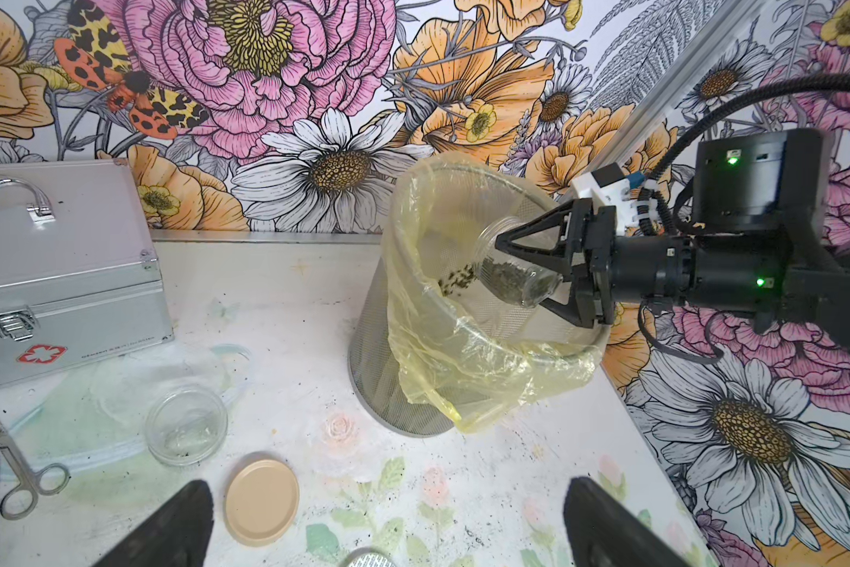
If this photo were flipped horizontally, would the tan lid appear on the left or right side of the gripper?
right
If this photo were printed on thin paper and viewed from the printed side, on which side would the tan lid be: left or right?
left
